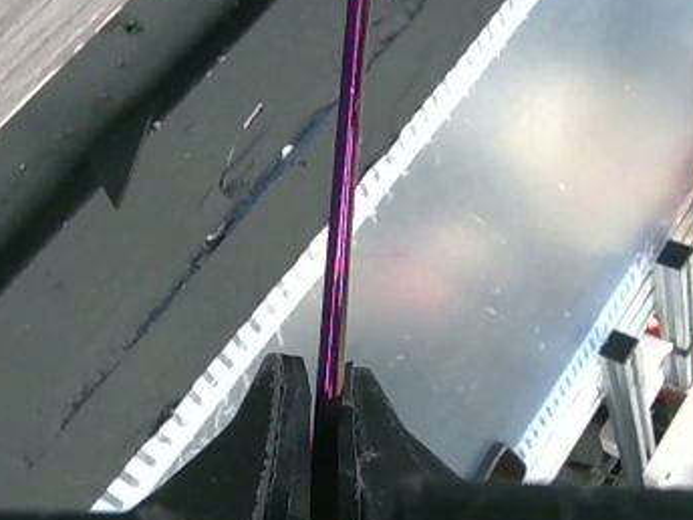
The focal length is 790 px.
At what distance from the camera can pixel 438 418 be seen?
0.552 meters

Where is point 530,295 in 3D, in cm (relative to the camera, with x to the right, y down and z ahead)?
(13.9, 2.7, 60.2)

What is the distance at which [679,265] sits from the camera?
79.6 centimetres

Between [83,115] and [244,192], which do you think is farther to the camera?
[244,192]

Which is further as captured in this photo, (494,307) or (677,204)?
(677,204)

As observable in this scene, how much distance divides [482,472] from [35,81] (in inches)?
19.66

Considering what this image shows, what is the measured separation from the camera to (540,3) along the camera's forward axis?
471 mm

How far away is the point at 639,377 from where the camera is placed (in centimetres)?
81.8

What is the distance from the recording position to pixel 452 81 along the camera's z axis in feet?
1.408

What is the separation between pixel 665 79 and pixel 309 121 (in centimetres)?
42.0

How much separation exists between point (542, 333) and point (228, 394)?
0.342 metres

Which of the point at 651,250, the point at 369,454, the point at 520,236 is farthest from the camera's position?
the point at 651,250

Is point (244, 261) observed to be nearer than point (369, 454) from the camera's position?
No

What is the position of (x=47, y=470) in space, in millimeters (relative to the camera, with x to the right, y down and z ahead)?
(-118, 83, 309)

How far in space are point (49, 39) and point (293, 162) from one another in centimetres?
12.8

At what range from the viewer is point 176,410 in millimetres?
354

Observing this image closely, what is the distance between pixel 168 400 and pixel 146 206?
0.300 ft

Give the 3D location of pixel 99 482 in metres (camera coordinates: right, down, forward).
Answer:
(-0.104, 0.094, 0.330)

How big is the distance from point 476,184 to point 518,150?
0.156 feet

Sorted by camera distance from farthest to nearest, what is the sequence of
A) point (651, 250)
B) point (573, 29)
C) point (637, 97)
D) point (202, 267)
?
point (651, 250)
point (637, 97)
point (573, 29)
point (202, 267)

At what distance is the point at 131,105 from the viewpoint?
0.994ft

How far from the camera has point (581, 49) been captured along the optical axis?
0.531 meters

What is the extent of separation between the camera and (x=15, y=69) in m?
0.251
